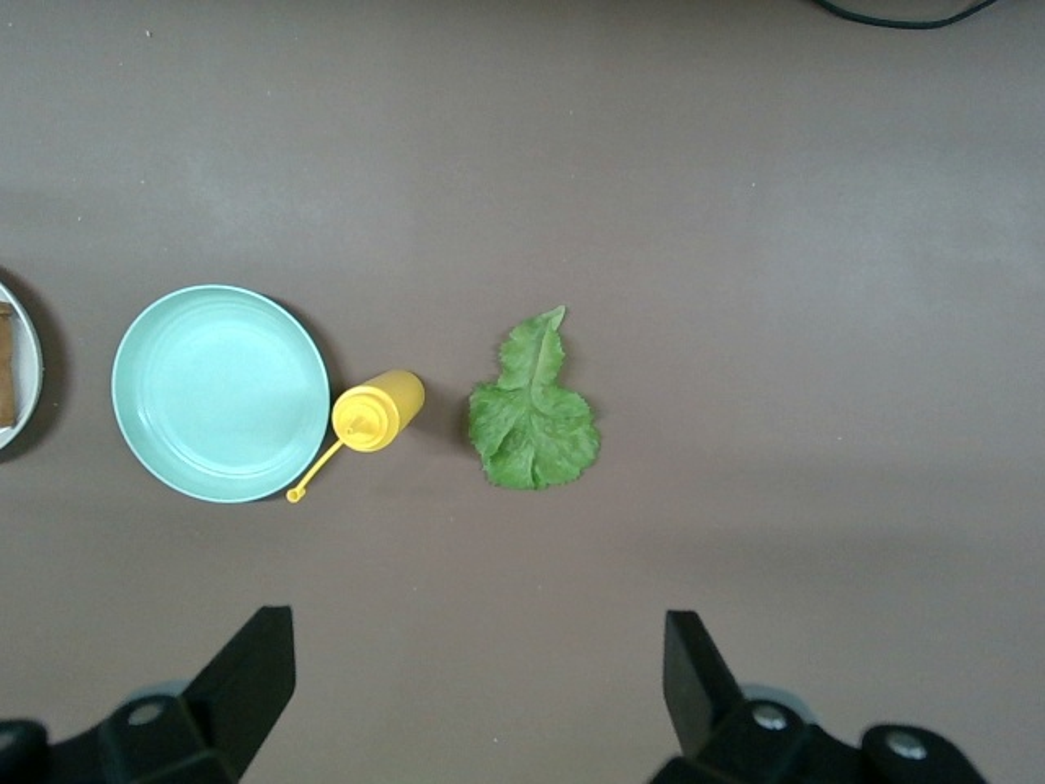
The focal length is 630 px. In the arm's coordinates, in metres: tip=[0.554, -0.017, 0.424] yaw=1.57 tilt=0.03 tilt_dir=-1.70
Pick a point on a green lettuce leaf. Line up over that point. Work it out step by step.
Green lettuce leaf: pixel (534, 417)
Spot straight below the gripper: (522, 409)
Error right in the image ≈ 0.011 m
Error up in the image ≈ -0.007 m
Image right, in the arm's axes = (cos(yaw), sin(yaw)) = (cos(1.57), sin(1.57)) = (0.001, 1.000)
Image up, in the arm's axes = (-sin(yaw), cos(yaw)) = (-1.000, 0.001)
Move = error right × image right + error up × image up = 0.011 × (0.001, 1.000) + (-0.007) × (-1.000, 0.001) = (0.007, 0.011) m
Goal = tip + move = (0.554, -0.017) + (0.007, 0.011) = (0.561, -0.006) m
Length of the move = √(0.007² + 0.011²) = 0.013 m
Lined up already (within 0.02 m)? 0.013 < 0.02, so yes
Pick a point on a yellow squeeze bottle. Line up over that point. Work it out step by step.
Yellow squeeze bottle: pixel (379, 410)
Spot straight below the gripper: (522, 409)
Error right in the image ≈ -0.095 m
Error up in the image ≈ 0.019 m
Image right, in the arm's axes = (cos(yaw), sin(yaw)) = (cos(1.57), sin(1.57)) = (0.001, 1.000)
Image up, in the arm's axes = (-sin(yaw), cos(yaw)) = (-1.000, 0.001)
Move = error right × image right + error up × image up = -0.095 × (0.001, 1.000) + 0.019 × (-1.000, 0.001) = (-0.019, -0.095) m
Goal = tip + move = (0.554, -0.017) + (-0.019, -0.095) = (0.535, -0.112) m
Length of the move = √((-0.019)² + (-0.095)²) = 0.097 m
Lined up already (within 0.02 m)? 0.097 ≥ 0.02, so no
